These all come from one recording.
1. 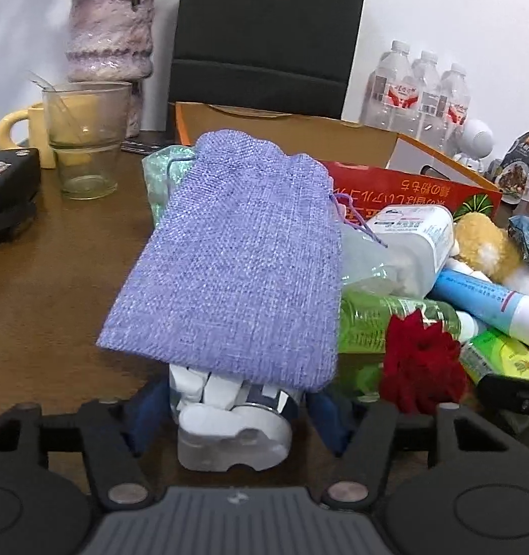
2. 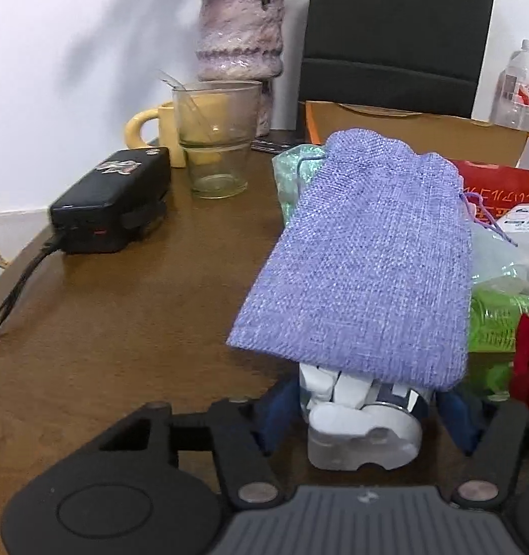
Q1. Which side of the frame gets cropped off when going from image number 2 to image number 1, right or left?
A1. left

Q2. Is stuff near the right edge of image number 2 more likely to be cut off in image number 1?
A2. no

